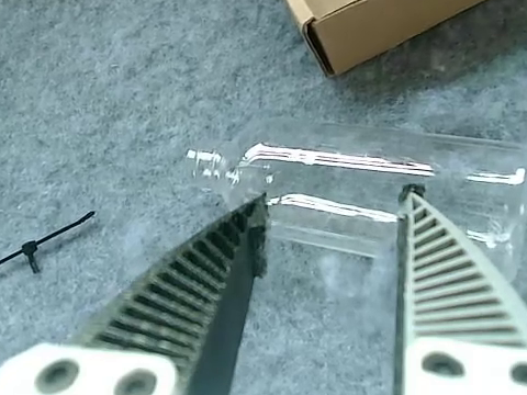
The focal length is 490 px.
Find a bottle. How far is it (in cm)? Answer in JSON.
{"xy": [332, 180], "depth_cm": 18.7}
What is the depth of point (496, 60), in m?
0.182
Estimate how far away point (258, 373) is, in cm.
17.5
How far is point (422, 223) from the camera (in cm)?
11.6
